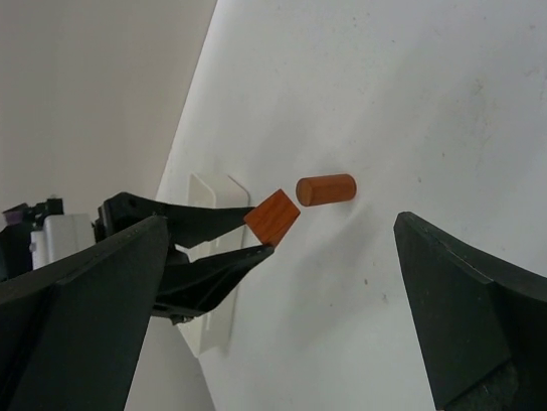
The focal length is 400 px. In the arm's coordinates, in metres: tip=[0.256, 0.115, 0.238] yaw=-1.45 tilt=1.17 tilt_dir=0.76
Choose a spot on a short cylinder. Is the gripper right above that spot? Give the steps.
Short cylinder: at (326, 189)
Going straight down, the gripper lands at: (544, 189)
Error right in the image ≈ -0.178 m
Error up in the image ≈ -0.008 m
Image right, in the arm's axes = (cos(yaw), sin(yaw)) = (cos(-1.45), sin(-1.45)) = (0.121, -0.993)
Image up, in the arm's axes = (-sin(yaw), cos(yaw)) = (0.993, 0.121)
Move = error right × image right + error up × image up = -0.178 × (0.121, -0.993) + (-0.008) × (0.993, 0.121) = (-0.029, 0.176) m
Goal = tip + move = (0.256, 0.115) + (-0.029, 0.176) = (0.227, 0.291) m
Length of the move = √((-0.029)² + 0.176²) = 0.178 m
Lined up (within 0.02 m)? 0.178 ≥ 0.02, so no
